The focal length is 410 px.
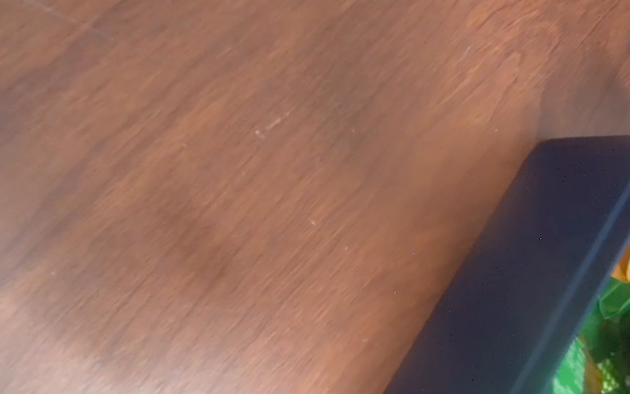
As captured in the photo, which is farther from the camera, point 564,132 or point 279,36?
point 564,132

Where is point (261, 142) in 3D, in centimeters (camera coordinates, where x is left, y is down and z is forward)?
(1.6, -1.5, 13.8)

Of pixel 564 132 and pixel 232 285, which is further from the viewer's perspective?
pixel 564 132

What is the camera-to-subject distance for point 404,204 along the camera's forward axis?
0.157 meters

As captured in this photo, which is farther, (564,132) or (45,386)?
(564,132)

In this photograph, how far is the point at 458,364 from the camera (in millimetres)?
139

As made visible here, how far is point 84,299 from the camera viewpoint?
0.126 metres

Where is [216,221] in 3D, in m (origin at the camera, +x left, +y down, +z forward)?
(0.030, 0.008, 0.136)

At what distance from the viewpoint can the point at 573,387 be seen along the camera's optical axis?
14.5 centimetres

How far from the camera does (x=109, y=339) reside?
0.424 ft

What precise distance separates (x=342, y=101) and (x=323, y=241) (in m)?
0.046

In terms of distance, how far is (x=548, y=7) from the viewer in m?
0.171

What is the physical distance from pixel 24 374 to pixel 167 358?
0.035m

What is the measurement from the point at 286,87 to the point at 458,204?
0.081 metres

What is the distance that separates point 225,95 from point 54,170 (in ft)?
0.158

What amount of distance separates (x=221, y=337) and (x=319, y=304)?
3.4 centimetres

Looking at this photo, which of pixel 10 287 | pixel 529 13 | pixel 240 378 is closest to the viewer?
pixel 10 287

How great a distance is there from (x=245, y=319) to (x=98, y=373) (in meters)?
0.043

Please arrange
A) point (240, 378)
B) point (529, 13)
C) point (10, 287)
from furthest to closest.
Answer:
1. point (529, 13)
2. point (240, 378)
3. point (10, 287)

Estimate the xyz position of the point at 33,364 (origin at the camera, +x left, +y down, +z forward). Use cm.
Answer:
(7.6, 4.4, 12.4)

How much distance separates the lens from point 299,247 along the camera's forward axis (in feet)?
0.475

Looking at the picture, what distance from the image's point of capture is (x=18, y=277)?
0.399 feet

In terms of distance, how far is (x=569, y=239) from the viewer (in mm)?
132
